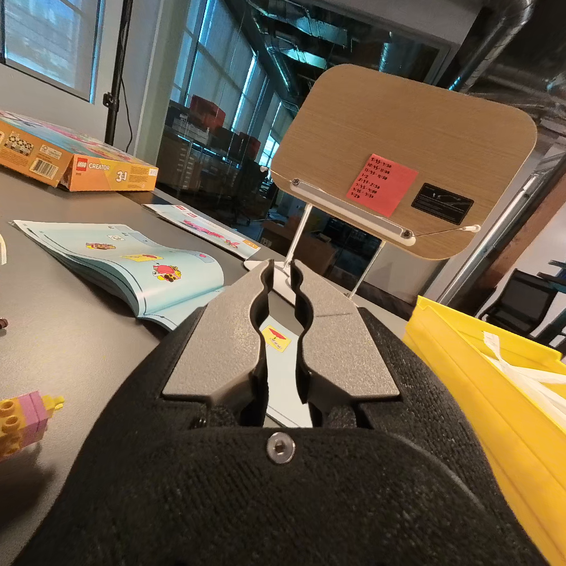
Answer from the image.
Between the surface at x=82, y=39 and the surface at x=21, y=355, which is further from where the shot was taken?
surface at x=82, y=39
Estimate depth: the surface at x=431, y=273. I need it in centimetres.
374.9
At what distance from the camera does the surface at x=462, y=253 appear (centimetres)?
349.7
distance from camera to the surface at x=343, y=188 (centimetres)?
38.5
